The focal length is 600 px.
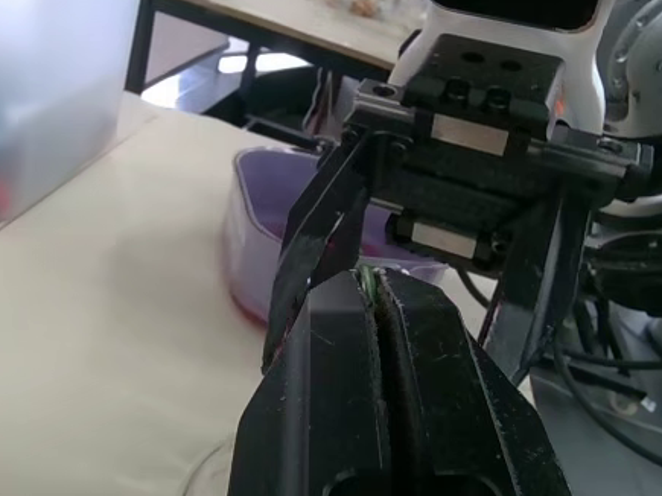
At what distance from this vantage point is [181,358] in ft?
1.170

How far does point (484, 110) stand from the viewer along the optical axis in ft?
0.456

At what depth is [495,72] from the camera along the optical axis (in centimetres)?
14.2

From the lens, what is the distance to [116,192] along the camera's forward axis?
0.492 metres

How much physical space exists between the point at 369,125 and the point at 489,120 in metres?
0.029

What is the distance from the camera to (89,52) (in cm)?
43.9

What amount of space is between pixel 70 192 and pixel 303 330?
455 millimetres

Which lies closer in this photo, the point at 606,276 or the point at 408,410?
the point at 408,410

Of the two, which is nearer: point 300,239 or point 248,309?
point 300,239

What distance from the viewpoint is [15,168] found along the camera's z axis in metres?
0.401

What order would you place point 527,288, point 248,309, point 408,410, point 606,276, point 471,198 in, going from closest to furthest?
1. point 408,410
2. point 527,288
3. point 471,198
4. point 606,276
5. point 248,309

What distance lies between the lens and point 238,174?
414mm

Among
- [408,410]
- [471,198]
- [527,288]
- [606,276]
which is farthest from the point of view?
[606,276]

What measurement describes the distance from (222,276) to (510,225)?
310mm

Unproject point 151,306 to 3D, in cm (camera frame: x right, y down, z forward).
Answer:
(-11.7, 3.8, 38.7)

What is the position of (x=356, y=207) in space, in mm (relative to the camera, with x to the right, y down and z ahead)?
(6, -10, 151)

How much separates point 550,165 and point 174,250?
34.9cm

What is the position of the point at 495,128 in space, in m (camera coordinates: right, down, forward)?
(0.038, -0.028, 0.140)

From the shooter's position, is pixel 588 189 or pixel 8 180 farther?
pixel 8 180

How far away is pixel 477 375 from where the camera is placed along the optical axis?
2.63 inches

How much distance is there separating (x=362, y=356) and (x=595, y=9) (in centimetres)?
10.8

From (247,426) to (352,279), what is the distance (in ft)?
0.106

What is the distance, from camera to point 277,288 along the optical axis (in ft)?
0.444
